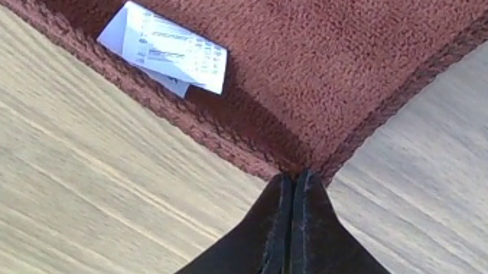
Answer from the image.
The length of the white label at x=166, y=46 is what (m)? About 0.032 m.
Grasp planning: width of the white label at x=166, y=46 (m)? Around 0.015 m across.
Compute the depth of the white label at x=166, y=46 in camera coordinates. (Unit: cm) About 14.3 cm from the camera.
